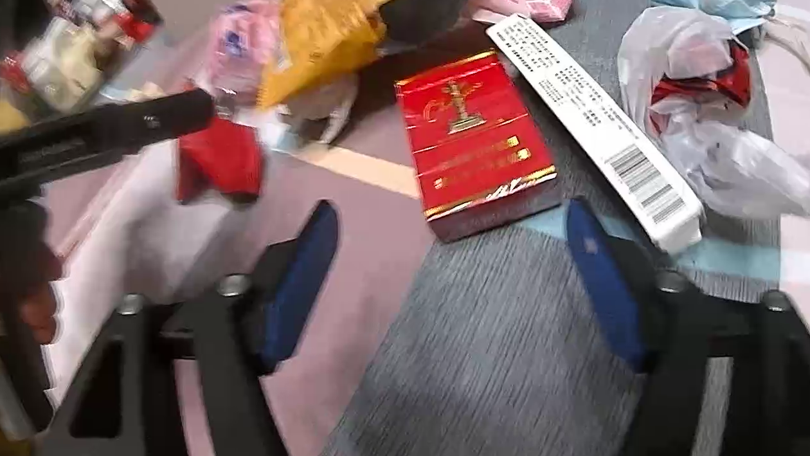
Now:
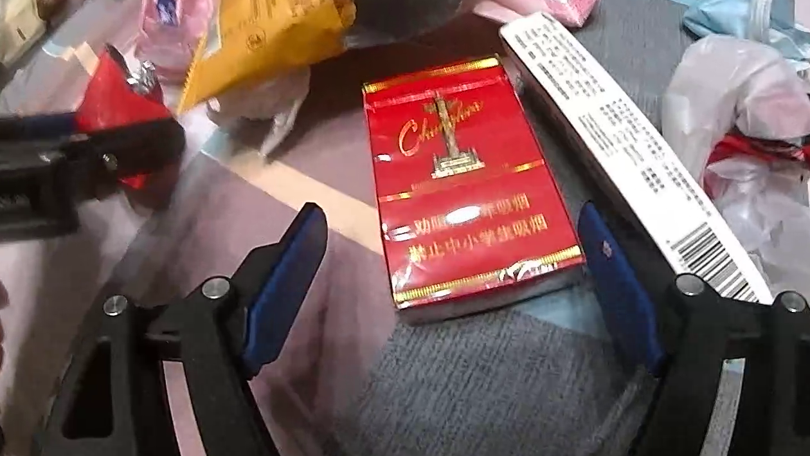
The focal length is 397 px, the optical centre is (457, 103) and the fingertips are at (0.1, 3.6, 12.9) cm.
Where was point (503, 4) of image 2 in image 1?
[494, 11]
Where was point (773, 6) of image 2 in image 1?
out of view
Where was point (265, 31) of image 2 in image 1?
[321, 48]
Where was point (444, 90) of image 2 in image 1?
[454, 77]
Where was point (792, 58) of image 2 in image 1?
[746, 17]
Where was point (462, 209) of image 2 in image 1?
[471, 151]
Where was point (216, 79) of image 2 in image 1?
[287, 87]
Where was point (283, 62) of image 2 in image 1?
[336, 69]
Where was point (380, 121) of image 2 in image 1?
[410, 103]
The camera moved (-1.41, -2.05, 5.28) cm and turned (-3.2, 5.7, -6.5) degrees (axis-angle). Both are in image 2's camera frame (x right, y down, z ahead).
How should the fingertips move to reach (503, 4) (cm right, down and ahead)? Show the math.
Same point in image 1: (494, 11)
Lens distortion: small
Corrected for the turn = (494, 11) rotated by (3.2, -5.7, 6.5) degrees = (466, -9)
Parallax in x = 466 - 503 = -37 px
Pixels from centre = 466 - 457 = 9 px
Depth = (focal length · move right - pixels from centre · move ahead) / parallax = (397 · (-1.41) - 9 · 5.28) / (-37) = (-559.77 - 47.52) / (-37) = -607.29 / (-37) = 16.4 cm
Right of the camera = (x - centre x) · depth / focal length = (503 - 457) · 16.4 / 397 = 1.9 cm
Down from the camera = (y - centre y) · depth / focal length = (4 - 103) · 16.4 / 397 = -4.1 cm
Offset = (right, down, depth) - fingertips = (1.9, -4.1, 16.4) - (0.1, 3.6, 12.9) = (1.8, -7.7, 3.5) cm
Would the fingertips close on that exact spot? no
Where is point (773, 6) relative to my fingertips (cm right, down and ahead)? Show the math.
Same point in image 1: out of view, so can't triangulate
Estimated depth ≈ 15.4 cm
Right of the camera ≈ 16.6 cm
Down from the camera ≈ -5.1 cm
Offset = (right, down, depth) - fingertips = (16.6, -5.1, 15.4) - (0.1, 3.6, 12.9) = (16.5, -8.7, 2.5) cm
Would the fingertips close on that exact spot? no
